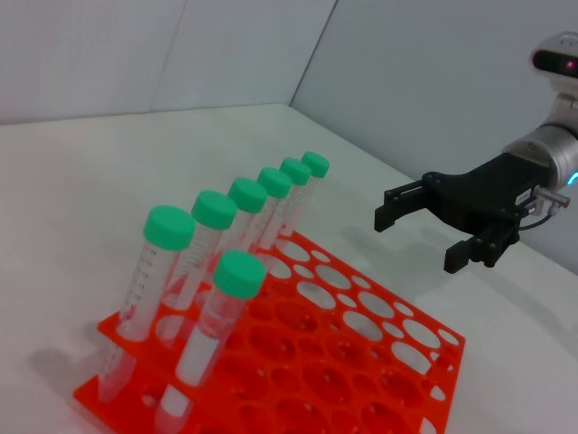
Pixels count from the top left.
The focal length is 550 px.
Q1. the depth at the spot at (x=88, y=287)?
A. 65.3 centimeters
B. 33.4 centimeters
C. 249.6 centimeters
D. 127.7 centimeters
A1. B

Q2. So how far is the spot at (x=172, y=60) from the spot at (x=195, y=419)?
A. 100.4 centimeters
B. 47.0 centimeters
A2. B

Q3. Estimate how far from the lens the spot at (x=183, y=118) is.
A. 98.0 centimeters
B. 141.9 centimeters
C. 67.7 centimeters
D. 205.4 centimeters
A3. C

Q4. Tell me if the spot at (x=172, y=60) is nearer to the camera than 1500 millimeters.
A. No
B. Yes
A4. B

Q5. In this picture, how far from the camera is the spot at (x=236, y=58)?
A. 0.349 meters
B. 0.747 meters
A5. B

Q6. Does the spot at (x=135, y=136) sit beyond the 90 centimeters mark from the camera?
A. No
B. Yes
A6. A

